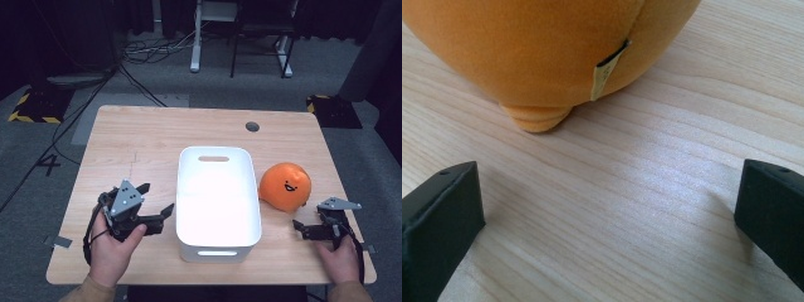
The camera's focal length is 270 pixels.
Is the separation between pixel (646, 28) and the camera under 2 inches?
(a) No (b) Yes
(a)
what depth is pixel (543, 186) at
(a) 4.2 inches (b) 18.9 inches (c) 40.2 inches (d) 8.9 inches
(a)
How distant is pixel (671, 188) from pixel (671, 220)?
0.5 inches
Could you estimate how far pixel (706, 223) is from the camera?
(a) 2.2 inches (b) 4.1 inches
(b)
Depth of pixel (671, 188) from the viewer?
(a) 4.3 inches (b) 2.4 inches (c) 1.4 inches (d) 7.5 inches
(a)
